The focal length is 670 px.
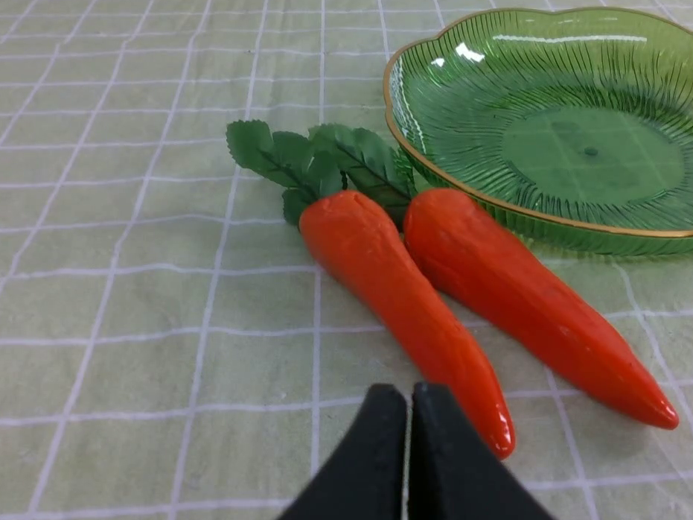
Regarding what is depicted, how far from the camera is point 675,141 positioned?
0.398 meters

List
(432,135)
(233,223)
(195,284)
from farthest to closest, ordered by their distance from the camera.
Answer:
(432,135), (233,223), (195,284)

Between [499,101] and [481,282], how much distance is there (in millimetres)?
191

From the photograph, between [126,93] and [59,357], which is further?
[126,93]

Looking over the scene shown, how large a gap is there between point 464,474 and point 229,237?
0.273 metres

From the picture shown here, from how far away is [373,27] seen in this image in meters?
0.533

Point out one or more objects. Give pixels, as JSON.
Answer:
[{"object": "green plate", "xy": [438, 169]}]

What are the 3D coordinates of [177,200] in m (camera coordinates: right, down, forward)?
(-0.090, -0.032, 0.369)

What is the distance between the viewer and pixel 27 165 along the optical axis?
399 millimetres

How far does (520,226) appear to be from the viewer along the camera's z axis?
307 mm

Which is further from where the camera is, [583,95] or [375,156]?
[583,95]

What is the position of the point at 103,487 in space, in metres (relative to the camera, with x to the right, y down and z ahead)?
(-0.085, 0.080, 0.243)

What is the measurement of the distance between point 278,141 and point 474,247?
10.9 centimetres

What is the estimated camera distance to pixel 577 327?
25.7cm

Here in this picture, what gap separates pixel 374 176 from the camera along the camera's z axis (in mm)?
335

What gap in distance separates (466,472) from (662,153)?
1.189 ft

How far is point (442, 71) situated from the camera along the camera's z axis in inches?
16.62

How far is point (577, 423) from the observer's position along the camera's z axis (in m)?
0.252
